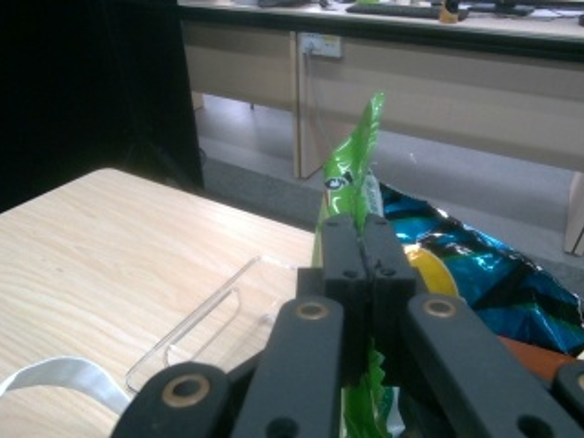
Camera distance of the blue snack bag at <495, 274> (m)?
0.18 metres

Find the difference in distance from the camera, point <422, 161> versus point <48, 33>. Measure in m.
0.78 metres

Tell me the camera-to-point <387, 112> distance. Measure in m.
1.51 metres

